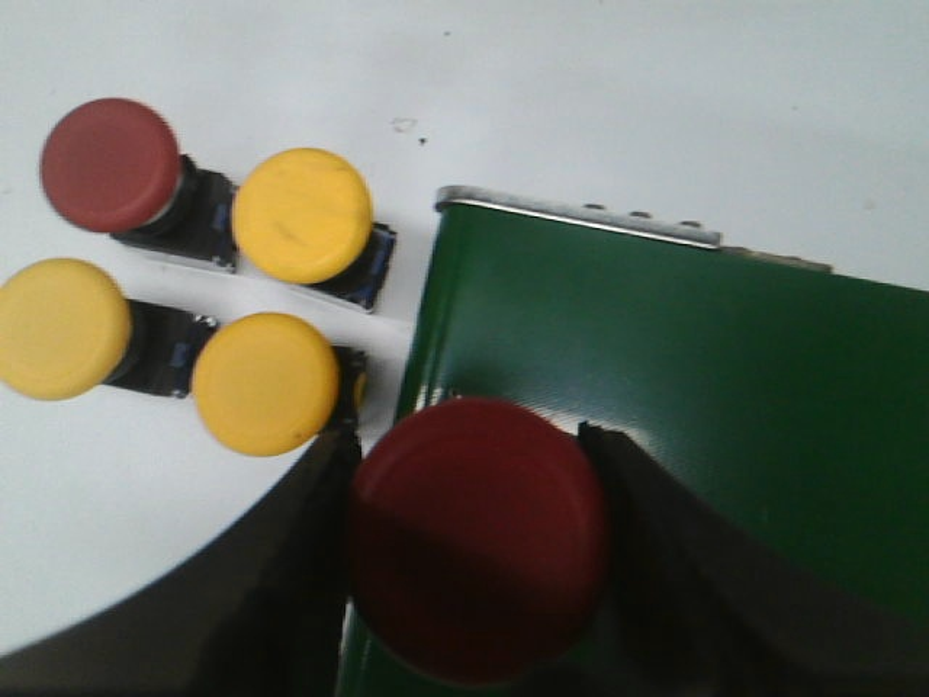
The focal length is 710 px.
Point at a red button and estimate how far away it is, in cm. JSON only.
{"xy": [111, 156], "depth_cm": 19.7}
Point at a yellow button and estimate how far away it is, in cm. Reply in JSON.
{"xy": [66, 320], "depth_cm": 19.1}
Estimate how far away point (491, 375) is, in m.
0.197
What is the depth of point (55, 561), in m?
0.255
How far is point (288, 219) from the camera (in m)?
0.195
